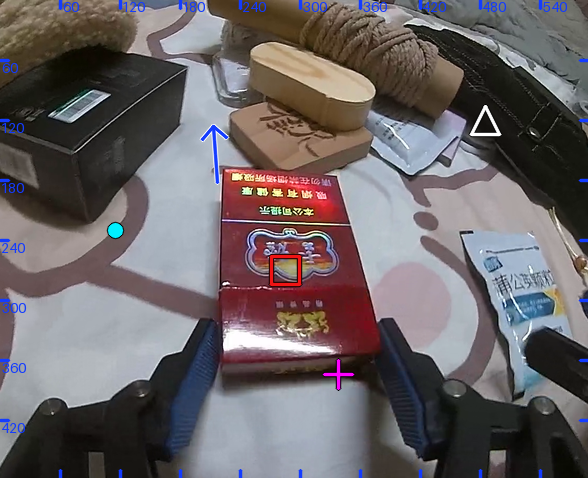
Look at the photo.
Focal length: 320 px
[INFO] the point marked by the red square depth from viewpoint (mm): 115
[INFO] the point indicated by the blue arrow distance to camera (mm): 191
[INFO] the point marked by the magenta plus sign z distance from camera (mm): 115
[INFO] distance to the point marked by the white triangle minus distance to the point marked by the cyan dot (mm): 79
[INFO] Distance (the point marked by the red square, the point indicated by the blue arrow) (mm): 122
